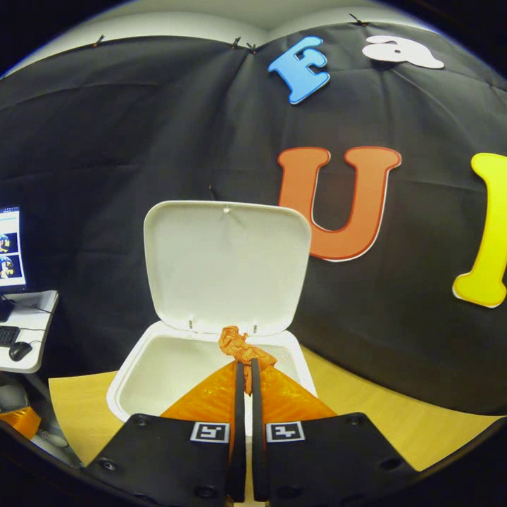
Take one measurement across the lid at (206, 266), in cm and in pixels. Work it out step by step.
Physical size ≈ 20.5 cm
Endpoints: (146, 264), (305, 270)
Size in pixels = √((305 - 146)² + (270 - 264)²) = 159 px
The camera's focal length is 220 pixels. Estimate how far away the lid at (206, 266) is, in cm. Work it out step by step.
Depth = focal length · physical size / size in pixels = 220 · 20.5 / 159 = 28.4 cm
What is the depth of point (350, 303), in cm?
46.2
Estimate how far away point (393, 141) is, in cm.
33.0
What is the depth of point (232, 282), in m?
0.285
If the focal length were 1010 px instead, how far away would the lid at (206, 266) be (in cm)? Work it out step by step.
Depth = focal length · physical size / size in pixels = 1010 · 20.5 / 159 = 130.2 cm
